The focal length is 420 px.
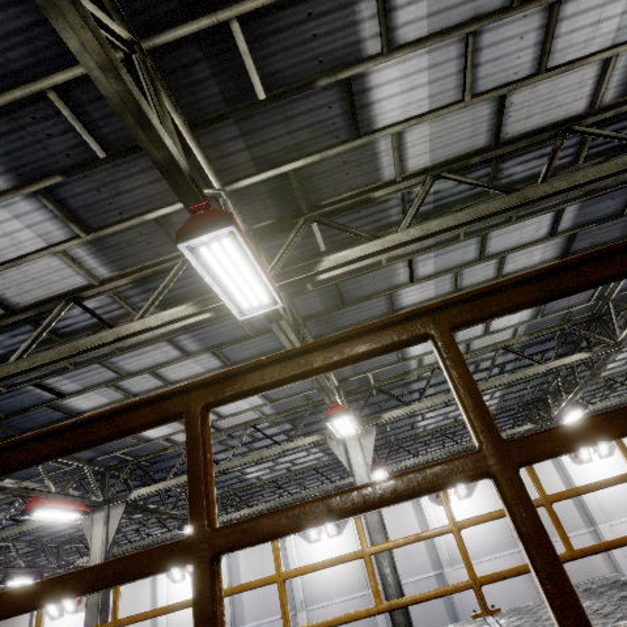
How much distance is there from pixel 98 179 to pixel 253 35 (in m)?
2.48

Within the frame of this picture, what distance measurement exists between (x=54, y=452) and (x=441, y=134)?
5.48 meters

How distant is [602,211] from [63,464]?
14.8 meters

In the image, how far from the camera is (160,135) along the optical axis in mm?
3512

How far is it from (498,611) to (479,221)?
165 inches

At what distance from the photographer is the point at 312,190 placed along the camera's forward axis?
5771 mm

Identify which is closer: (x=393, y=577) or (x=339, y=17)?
(x=339, y=17)

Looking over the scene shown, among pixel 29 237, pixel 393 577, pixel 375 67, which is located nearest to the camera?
pixel 375 67

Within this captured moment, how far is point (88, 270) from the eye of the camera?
241 inches

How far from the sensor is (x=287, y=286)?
5555 millimetres

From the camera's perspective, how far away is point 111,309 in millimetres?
7027

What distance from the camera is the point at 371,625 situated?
2267cm

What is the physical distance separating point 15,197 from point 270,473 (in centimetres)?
1623

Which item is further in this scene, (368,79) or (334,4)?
(368,79)

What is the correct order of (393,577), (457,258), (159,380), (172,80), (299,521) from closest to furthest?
(299,521)
(172,80)
(457,258)
(159,380)
(393,577)

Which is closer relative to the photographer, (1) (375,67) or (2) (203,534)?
(2) (203,534)

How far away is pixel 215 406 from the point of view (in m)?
1.70

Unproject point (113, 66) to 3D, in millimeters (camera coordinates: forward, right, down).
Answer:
(2844, -1428, -1772)

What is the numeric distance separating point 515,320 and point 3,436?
42.3 feet

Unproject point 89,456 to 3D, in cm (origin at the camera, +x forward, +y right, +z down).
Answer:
(1240, -639, 399)

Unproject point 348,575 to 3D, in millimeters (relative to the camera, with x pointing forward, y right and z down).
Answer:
(23850, 1900, 13889)

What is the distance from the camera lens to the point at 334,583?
23859mm

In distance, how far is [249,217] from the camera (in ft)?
19.5
